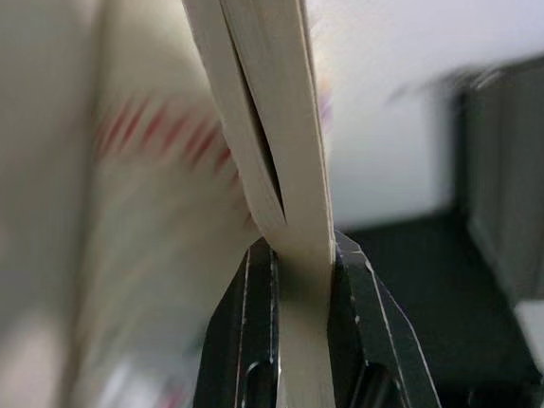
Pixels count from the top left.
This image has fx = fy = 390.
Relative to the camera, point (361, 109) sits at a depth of 86.5 centimeters.
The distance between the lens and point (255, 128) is 7.3 centimeters.
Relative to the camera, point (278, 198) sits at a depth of 7.9 centimeters.
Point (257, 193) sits 8.1 centimeters from the camera.
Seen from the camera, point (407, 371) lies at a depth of 6.6 centimeters.
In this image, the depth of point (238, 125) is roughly 7.5 centimeters.
